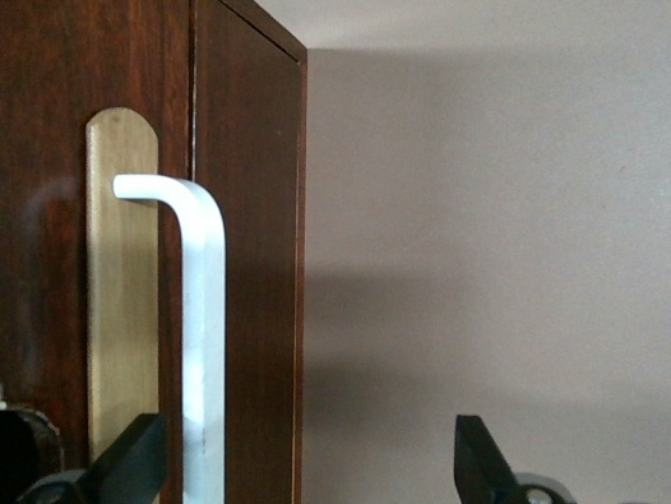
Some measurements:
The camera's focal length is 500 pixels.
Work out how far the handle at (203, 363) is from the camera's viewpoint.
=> 0.146 m
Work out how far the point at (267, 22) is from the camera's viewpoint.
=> 0.250 m
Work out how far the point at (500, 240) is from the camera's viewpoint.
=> 0.262 m
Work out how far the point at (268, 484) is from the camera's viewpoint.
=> 0.263 m
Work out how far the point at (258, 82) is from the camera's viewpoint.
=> 0.242 m
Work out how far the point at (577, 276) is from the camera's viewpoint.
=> 0.250 m
